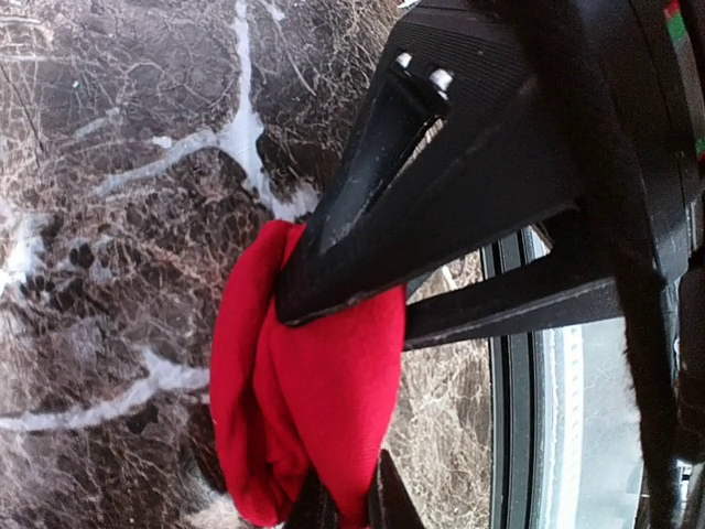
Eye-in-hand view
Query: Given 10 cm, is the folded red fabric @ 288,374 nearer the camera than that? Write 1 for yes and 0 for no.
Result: 1
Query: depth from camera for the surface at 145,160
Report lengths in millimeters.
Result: 84
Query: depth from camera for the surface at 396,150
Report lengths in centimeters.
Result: 8.1
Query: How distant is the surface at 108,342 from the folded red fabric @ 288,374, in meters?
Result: 0.042
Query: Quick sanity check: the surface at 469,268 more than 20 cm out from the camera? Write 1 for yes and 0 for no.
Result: 0
